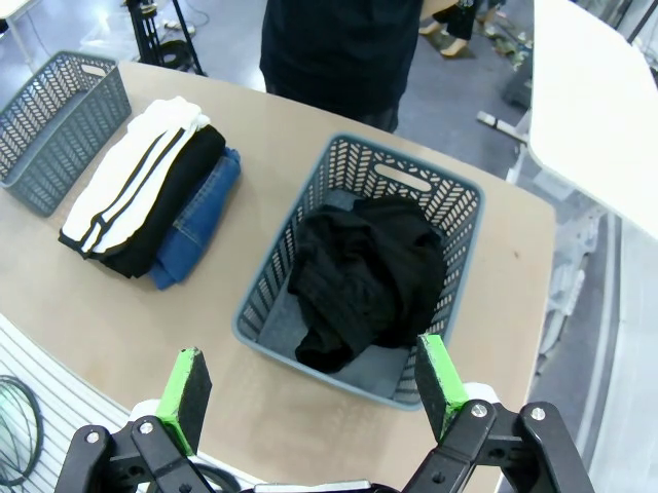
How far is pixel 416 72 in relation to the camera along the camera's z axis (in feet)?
6.57

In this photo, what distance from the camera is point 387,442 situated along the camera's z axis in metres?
0.45

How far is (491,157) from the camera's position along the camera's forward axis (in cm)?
178.3

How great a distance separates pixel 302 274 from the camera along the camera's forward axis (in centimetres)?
39.6

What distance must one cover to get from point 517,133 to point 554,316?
103.0 cm

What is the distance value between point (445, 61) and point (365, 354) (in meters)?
2.21

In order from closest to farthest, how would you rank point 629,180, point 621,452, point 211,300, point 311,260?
point 311,260, point 211,300, point 629,180, point 621,452

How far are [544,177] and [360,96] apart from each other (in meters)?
1.37

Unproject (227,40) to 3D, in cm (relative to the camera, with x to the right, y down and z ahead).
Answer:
(-62.9, -134.2, 201.1)

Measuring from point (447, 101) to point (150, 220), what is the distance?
1926 millimetres

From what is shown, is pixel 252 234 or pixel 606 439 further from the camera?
pixel 606 439

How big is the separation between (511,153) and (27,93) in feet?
6.78

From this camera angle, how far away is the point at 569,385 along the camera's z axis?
135.1cm

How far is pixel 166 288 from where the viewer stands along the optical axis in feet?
1.67

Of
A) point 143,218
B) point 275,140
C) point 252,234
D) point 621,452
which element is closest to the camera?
point 143,218

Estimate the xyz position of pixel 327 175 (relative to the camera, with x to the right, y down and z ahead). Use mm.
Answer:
(-1, -115, 530)

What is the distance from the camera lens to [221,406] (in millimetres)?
456

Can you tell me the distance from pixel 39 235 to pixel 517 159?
204.9cm

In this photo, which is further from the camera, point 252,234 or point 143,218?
point 252,234

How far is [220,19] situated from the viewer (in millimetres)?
2117

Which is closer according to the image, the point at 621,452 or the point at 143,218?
the point at 143,218

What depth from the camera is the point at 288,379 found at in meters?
0.48

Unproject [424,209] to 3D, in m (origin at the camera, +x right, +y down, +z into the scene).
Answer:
(0.145, -0.070, 0.550)
